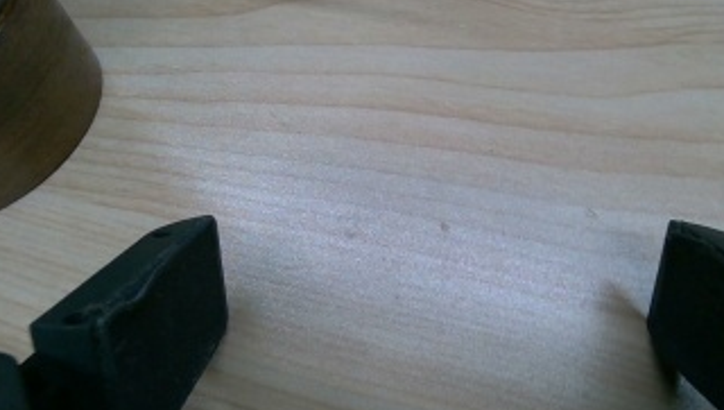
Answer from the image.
<question>How far away from the viewer does pixel (197, 279) sit, in centimeters? Format: JSON</question>
<answer>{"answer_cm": 8.1}</answer>
<question>Along the viewing direction, how far away is pixel (376, 143), in centimeters? Format: JSON</question>
<answer>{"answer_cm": 11.9}</answer>
<question>How far back from the lens is pixel (510, 343), in centimeters? Format: JSON</question>
<answer>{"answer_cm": 9.4}</answer>
<question>Looking at this photo, what's the depth of pixel (492, 340), in centimeters? Format: JSON</question>
<answer>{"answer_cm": 9.5}</answer>
<question>Please report the distance between the lens and pixel (688, 352). (Unit: centimeters) Format: JSON</question>
<answer>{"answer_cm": 7.5}</answer>
<question>Which has the larger depth value, pixel (688, 361) or pixel (424, 291)? Format: JSON</question>
<answer>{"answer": "pixel (424, 291)"}</answer>
